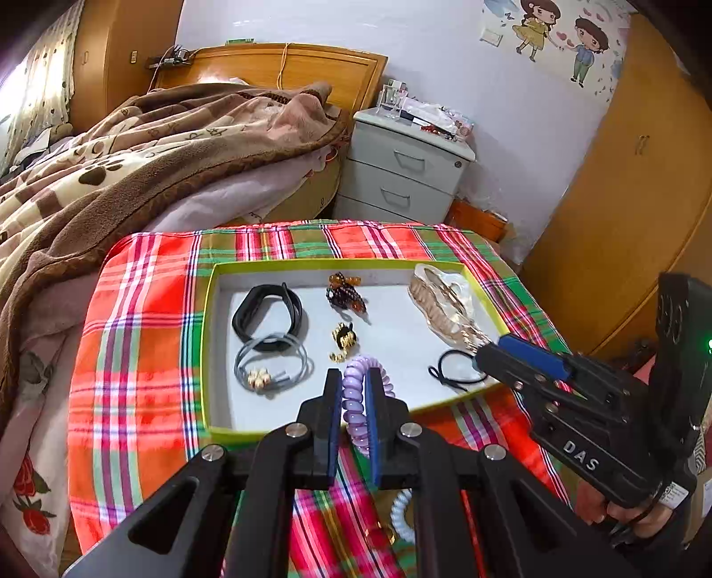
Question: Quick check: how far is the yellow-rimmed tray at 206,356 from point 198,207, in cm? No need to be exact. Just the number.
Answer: 33

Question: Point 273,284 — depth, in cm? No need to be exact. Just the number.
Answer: 25

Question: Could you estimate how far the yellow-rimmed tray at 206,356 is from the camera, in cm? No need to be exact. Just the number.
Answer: 17

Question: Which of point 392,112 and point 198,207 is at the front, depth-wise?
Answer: point 198,207

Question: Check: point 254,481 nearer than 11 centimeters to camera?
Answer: Yes.

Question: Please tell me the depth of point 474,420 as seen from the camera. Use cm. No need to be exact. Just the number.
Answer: 21

